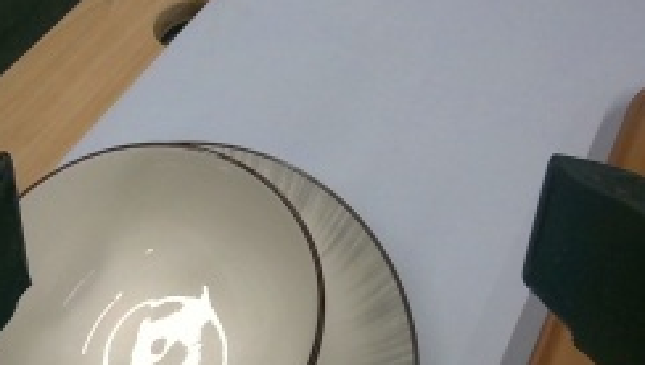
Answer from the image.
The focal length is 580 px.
**Question:** Which is at less depth: point [440, 130] or point [215, 321]?
**Answer:** point [215, 321]

**Question:** What distance separates point [215, 321] from point [440, 130] in mm?
**Answer:** ~146 millimeters

**Question:** How much larger is the depth of point [339, 265] than that of point [93, 194] in mm?
**Answer:** ~36 millimeters

